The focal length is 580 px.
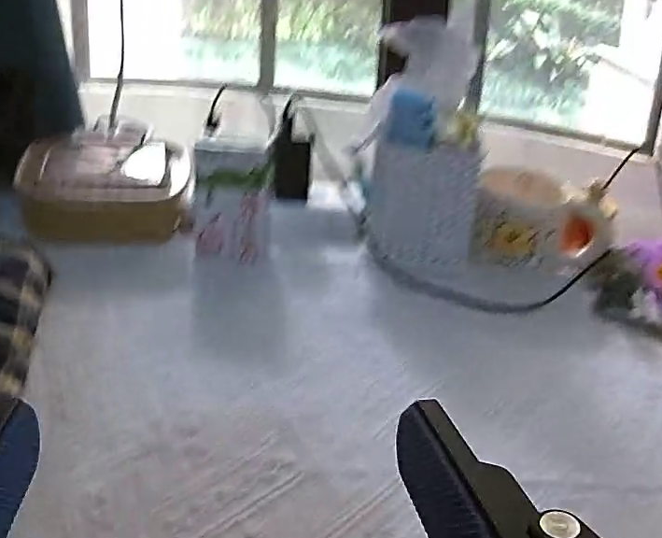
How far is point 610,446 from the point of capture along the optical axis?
0.348 m

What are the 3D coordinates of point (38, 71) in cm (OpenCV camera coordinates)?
(-30.2, -21.1, 52.5)

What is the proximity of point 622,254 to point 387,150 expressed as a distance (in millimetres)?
252

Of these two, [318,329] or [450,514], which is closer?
[450,514]

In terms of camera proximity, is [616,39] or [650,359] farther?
[616,39]

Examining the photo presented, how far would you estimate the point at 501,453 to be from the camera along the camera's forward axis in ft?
1.119

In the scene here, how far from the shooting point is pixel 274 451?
12.78 inches

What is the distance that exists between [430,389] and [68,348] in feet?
0.837

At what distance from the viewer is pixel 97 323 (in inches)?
15.85

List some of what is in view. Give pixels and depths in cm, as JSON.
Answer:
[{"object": "basket", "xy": [429, 198], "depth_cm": 50.0}]

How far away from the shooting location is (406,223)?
0.509 metres

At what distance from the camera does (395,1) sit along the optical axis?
56.4cm

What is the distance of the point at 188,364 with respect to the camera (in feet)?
1.245

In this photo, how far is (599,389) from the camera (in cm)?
40.1

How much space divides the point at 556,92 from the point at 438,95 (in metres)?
1.747

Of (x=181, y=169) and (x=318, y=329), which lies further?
(x=181, y=169)

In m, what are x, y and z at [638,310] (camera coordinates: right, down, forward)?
(0.291, 0.039, 0.484)

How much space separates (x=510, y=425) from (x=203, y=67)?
6.575ft
